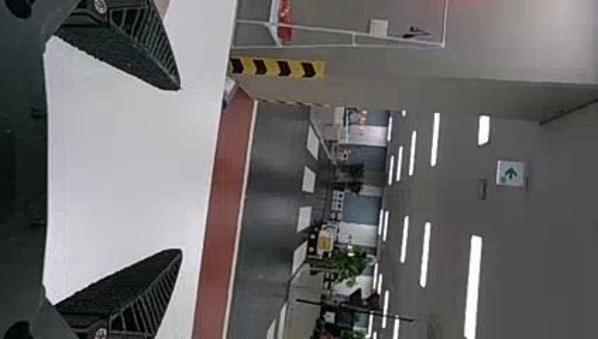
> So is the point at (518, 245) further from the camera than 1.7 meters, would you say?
Yep.
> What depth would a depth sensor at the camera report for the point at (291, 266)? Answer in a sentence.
Seen from the camera, the point at (291, 266) lies at a depth of 6.38 meters.
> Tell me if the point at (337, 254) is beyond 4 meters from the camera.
Yep.
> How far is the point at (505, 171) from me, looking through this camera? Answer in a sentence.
The estimated depth of the point at (505, 171) from the camera is 2.87 meters.
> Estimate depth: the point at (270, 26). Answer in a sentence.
The depth of the point at (270, 26) is 1.99 meters.
